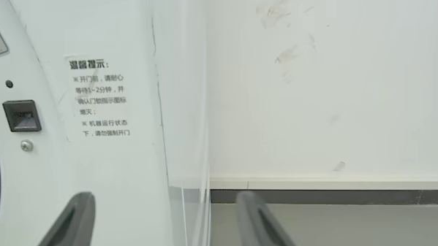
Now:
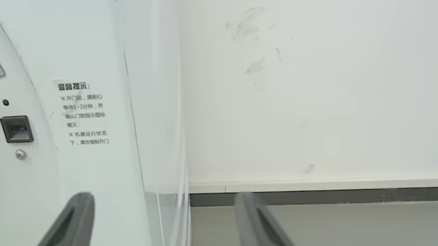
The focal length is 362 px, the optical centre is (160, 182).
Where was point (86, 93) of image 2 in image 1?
[104, 73]
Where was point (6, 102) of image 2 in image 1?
[9, 84]
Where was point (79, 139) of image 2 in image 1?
[94, 129]
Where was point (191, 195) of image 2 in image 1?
[212, 192]
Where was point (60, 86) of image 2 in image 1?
[72, 64]
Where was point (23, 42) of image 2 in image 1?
[28, 9]
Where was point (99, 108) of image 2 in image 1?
[119, 92]
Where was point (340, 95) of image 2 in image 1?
[377, 88]
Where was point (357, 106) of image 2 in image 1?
[396, 100]
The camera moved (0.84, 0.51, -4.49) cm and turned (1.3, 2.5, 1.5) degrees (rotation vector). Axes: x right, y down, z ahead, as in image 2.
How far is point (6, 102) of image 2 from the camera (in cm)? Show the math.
Same point in image 1: (9, 84)
Lens distortion: small
With the camera's turn undone = (9, 84) rotated by (-1.3, -2.5, -1.5) degrees = (-11, 95)
Disparity in x = -11 − 6 = -17 px
Pixels from centre = -11 − 160 = -171 px
Depth = (focal length × move right − pixels from centre × move ahead) ÷ disparity = (362 × 0.84 − (-171) × (-4.49)) ÷ (-17) = (304.08 − 767.79) ÷ (-17) = -463.71 ÷ (-17) = 27.3 cm
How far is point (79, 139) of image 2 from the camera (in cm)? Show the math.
Same point in image 1: (94, 129)
Lens distortion: small
With the camera's turn undone = (94, 129) rotated by (-1.3, -2.5, -1.5) degrees = (76, 139)
Disparity in x = 76 − 79 = -3 px, too small to triangulate
Depth by eye ≈ 26.7 cm
